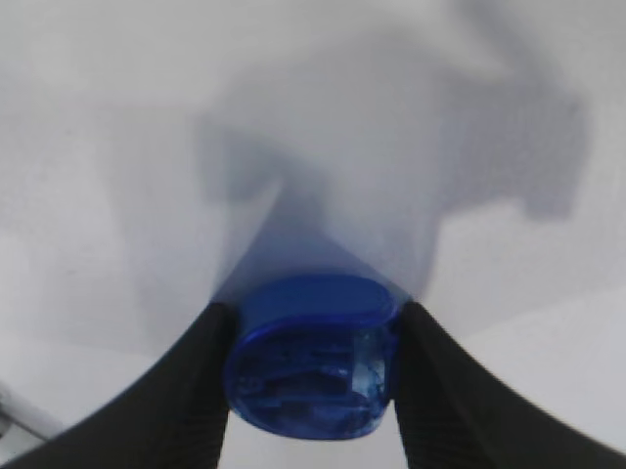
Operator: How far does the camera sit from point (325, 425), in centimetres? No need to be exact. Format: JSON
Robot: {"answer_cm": 11}
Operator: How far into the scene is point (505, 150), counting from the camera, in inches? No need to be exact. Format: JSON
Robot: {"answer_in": 4}
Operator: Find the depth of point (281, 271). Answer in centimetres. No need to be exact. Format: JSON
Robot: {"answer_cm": 11}
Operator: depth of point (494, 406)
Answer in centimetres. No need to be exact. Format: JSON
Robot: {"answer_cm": 7}
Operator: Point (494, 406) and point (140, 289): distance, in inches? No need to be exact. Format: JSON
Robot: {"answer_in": 3}
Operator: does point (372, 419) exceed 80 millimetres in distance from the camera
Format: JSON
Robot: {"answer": true}
